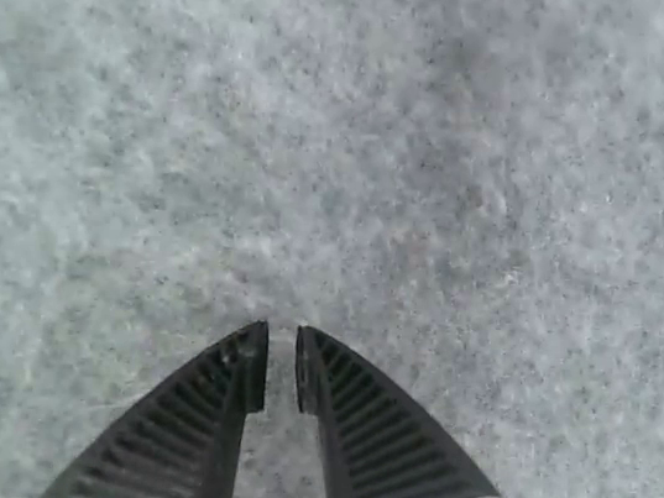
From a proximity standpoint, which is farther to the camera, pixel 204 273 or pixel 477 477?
pixel 204 273

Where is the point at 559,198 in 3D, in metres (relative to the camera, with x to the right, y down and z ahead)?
(0.063, -0.014, 0.157)

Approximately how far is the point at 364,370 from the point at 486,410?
5.4 cm

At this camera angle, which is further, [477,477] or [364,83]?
[364,83]

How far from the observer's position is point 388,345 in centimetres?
14.3

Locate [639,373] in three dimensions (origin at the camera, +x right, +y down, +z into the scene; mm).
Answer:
(91, 37, 166)

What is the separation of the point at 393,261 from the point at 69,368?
0.262 ft

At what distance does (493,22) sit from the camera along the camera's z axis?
0.150 metres

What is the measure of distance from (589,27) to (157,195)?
127 mm

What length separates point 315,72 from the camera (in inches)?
5.38

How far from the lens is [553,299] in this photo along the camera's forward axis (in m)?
0.157

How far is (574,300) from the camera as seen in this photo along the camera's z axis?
15.9cm

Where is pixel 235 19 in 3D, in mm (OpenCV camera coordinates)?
(-23, -54, 131)

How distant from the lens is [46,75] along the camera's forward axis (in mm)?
120

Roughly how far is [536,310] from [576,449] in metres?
0.042

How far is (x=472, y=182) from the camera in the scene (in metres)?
0.149

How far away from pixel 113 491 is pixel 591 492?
0.452 feet

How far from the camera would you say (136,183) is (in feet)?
0.410

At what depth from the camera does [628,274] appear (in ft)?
0.538

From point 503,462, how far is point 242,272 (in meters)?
0.089

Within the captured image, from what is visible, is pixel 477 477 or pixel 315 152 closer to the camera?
pixel 477 477
